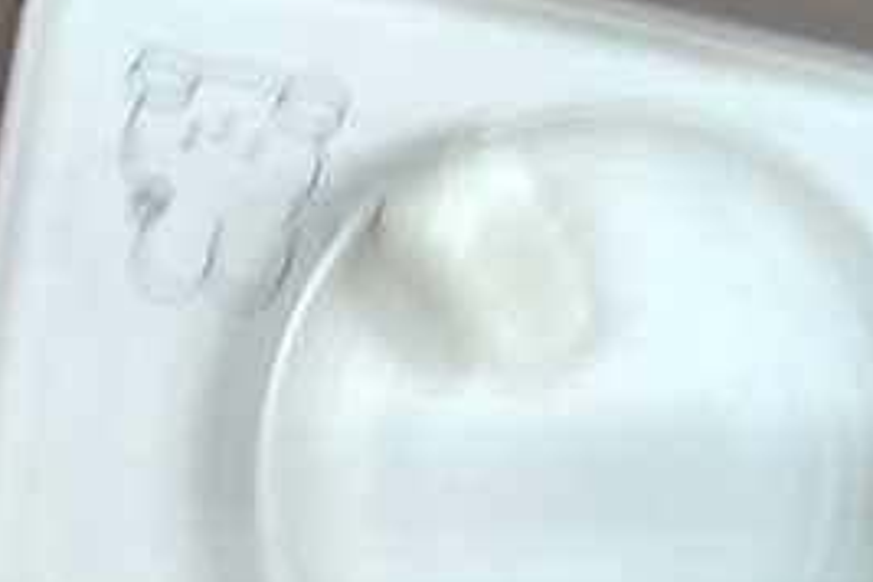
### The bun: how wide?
1.5 inches

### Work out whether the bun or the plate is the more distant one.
the plate

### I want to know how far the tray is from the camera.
13.1 inches

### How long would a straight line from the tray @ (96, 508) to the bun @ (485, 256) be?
4.7 inches

